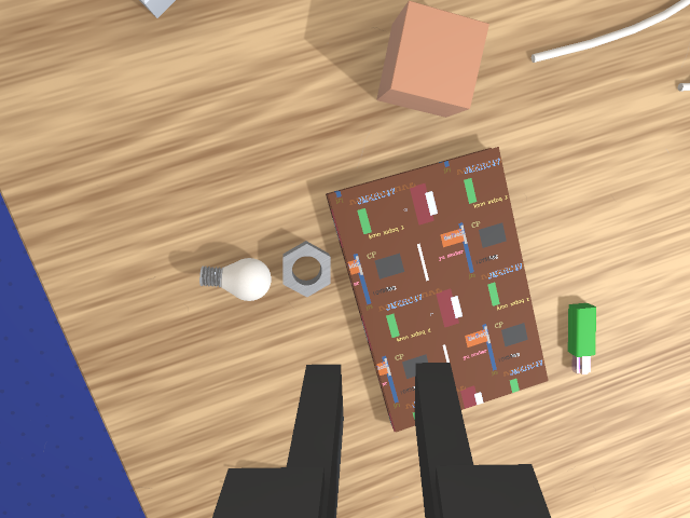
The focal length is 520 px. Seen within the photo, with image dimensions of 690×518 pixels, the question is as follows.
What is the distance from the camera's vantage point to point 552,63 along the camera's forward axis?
366 mm

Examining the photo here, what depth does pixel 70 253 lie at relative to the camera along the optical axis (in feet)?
1.16

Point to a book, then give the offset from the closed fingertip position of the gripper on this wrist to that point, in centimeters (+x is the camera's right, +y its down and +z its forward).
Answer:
[440,280], offset (5.8, -2.4, 21.6)

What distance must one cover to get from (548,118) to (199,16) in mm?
249

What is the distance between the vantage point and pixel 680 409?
1.393ft

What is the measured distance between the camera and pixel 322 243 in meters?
0.37

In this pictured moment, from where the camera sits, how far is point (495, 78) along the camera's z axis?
364 mm

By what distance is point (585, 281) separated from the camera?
39.6 centimetres

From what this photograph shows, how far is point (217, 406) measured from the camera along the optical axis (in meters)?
0.38

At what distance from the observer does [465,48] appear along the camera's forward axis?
30.8 cm

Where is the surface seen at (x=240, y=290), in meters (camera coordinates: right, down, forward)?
(-0.067, 0.021, 0.342)

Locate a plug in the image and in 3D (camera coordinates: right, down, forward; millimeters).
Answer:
(581, 336), at (181, 59, 388)

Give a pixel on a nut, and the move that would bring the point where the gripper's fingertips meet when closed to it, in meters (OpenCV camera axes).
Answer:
[311, 284], offset (-0.033, -0.022, 0.205)

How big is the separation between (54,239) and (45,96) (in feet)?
0.29

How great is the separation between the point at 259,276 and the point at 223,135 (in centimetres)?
9.8

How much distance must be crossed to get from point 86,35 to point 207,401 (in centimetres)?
25.4

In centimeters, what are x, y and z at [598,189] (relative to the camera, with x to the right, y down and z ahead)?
(19.4, -5.3, 38.5)

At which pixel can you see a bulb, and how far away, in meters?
[239, 278], 0.340 meters

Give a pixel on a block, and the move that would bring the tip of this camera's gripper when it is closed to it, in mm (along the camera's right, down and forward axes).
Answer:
[432, 60], offset (43, -157, 155)
